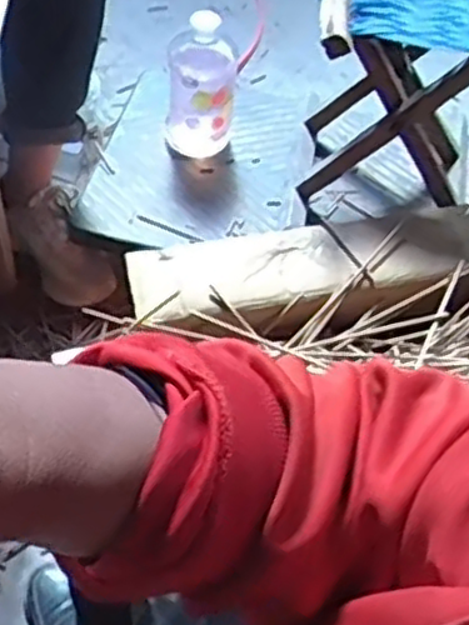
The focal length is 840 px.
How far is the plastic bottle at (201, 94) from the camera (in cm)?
116.6
